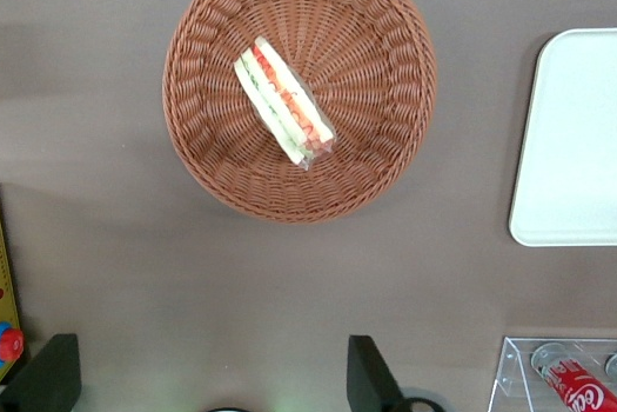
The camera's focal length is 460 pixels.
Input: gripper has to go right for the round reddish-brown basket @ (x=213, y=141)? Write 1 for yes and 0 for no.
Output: 0
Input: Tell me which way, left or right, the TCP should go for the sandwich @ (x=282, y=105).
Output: Right.
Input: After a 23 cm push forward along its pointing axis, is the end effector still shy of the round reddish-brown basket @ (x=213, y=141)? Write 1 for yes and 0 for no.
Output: 1
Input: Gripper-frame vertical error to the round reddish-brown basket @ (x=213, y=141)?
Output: Up: 2.0 in.
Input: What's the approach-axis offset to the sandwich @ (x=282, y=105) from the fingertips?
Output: 12.3 in.
